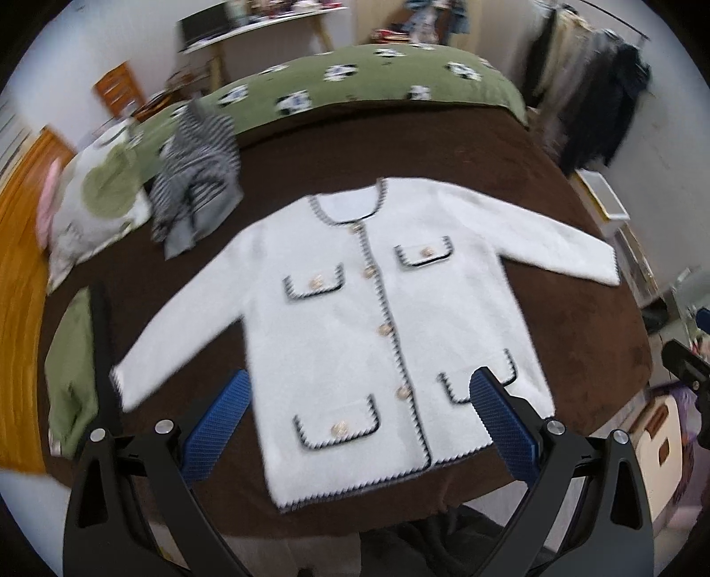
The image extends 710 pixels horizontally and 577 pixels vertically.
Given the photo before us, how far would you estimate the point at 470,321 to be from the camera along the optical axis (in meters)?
0.445

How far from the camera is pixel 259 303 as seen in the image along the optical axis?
0.488 metres

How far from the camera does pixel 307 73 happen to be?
0.642m

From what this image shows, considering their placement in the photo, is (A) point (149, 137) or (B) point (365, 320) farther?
(A) point (149, 137)

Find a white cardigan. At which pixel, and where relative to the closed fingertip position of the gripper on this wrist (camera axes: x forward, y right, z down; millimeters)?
(355,293), offset (357, -1, -35)

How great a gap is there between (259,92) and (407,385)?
87.2 cm

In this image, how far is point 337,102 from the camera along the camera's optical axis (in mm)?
649

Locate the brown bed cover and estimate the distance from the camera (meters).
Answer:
[400, 151], 0.654 meters

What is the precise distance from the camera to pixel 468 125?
69.1 centimetres

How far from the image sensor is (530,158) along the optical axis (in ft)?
2.049

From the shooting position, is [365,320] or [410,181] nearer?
[365,320]

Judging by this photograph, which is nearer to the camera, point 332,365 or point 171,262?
point 332,365

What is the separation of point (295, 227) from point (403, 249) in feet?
0.745

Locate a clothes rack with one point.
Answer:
(595,89)

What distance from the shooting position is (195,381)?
0.437 meters

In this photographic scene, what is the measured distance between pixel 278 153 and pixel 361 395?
0.660m

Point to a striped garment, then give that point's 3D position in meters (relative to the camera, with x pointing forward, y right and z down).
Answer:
[195,178], at (0.516, -0.375, -0.269)

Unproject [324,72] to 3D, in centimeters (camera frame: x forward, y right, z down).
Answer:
(64.3, -10.1, -69.5)

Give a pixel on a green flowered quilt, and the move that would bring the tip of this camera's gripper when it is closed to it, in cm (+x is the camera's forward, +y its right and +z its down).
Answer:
(355, 76), offset (50.9, -0.2, -70.0)

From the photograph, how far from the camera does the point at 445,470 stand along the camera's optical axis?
13.82 inches

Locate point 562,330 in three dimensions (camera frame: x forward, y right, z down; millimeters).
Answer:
(427, 410, 74)

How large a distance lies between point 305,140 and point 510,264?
0.636 meters
